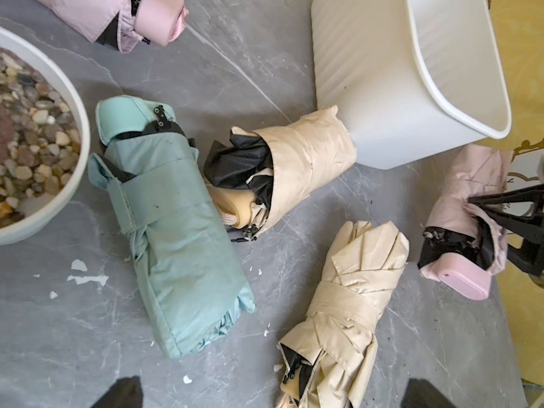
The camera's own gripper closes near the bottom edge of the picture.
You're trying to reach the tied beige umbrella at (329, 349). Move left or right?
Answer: right
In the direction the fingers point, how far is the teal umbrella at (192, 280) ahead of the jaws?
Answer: 9.7 cm
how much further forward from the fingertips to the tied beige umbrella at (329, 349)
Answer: 11.6 cm
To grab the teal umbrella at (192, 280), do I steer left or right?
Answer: left
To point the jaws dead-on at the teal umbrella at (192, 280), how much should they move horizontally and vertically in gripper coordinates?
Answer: left: 4.7 cm / down: 3.3 cm
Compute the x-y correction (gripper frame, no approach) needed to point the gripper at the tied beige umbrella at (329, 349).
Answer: right: 4.9 cm / down: 11.1 cm
